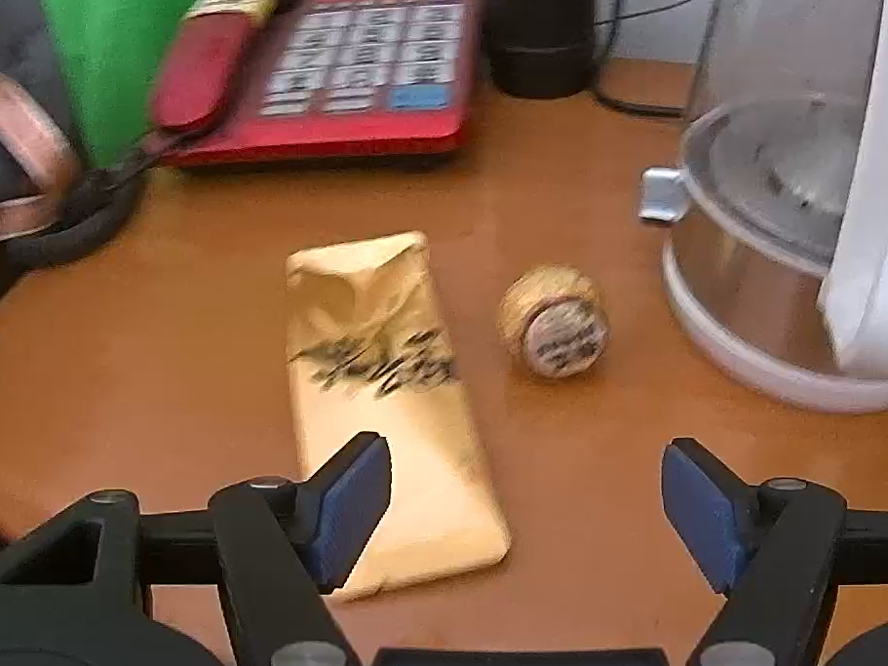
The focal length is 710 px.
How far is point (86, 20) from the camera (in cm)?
48.6
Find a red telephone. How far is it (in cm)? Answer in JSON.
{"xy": [338, 66], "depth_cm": 37.6}
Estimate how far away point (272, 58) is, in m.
0.39
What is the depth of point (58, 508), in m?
0.21
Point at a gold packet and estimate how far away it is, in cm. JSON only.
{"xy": [385, 399], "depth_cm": 22.2}
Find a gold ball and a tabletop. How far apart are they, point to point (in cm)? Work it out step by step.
Gold ball: at (558, 321), depth ≈ 22.2 cm
Tabletop: at (178, 351), depth ≈ 26.8 cm
Offset across the image ≈ 15.3 cm
Depth offset = 26.8 - 22.2 = 4.6 cm
Total distance = √(offset across the image² + depth offset²) = √(15.3² + 4.6²) = 16.0 cm
